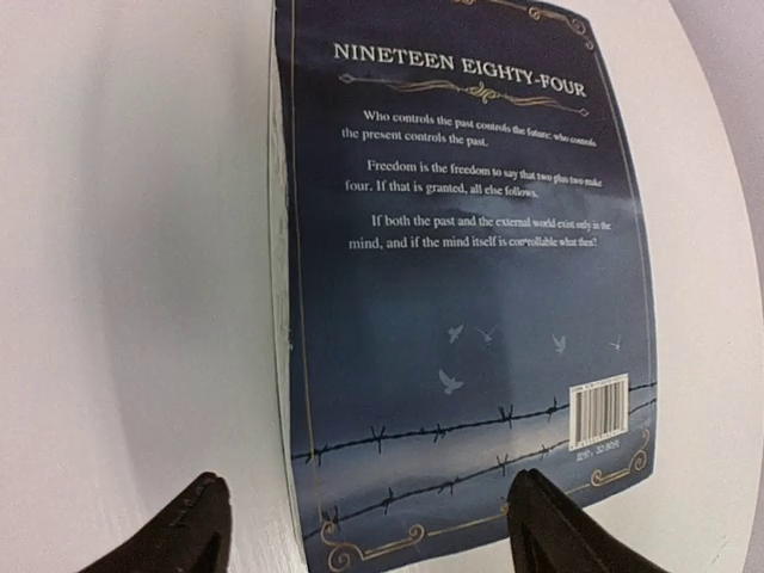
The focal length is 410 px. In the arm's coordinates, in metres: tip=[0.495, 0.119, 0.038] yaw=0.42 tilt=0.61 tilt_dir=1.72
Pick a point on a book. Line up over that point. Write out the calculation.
Book: at (478, 300)
Spot straight below the gripper: (370, 472)
Error right in the image ≈ 0.034 m
Error up in the image ≈ 0.051 m
Image right, in the arm's axes = (cos(yaw), sin(yaw)) = (cos(0.42), sin(0.42)) = (0.913, 0.408)
Image up, in the arm's axes = (-sin(yaw), cos(yaw)) = (-0.408, 0.913)
Move = error right · image right + error up · image up = 0.034 · (0.913, 0.408) + 0.051 · (-0.408, 0.913) = (0.010, 0.060) m
Goal = tip + move = (0.495, 0.119) + (0.010, 0.060) = (0.505, 0.179) m
Distance to move = √(0.010² + 0.060²) = 0.061 m
Lined up already (within 0.02 m)? 0.061 ≥ 0.02, so no
